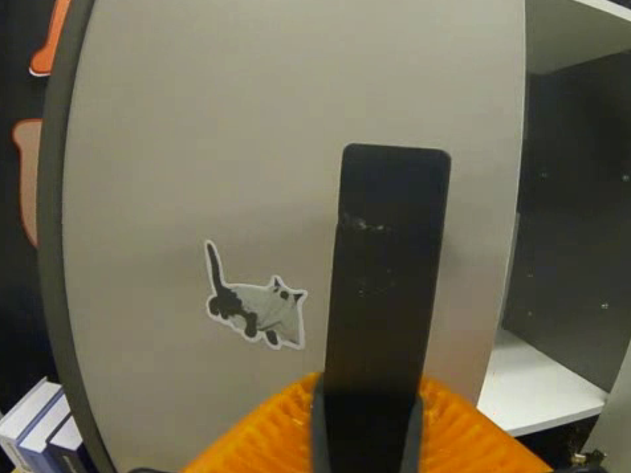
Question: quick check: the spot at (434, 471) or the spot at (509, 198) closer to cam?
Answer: It's the spot at (434, 471).

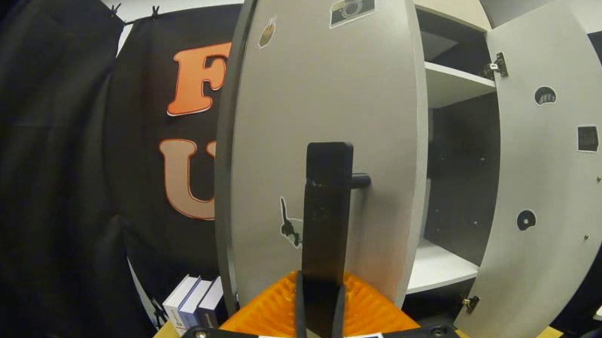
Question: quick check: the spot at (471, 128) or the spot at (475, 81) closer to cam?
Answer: It's the spot at (475, 81).

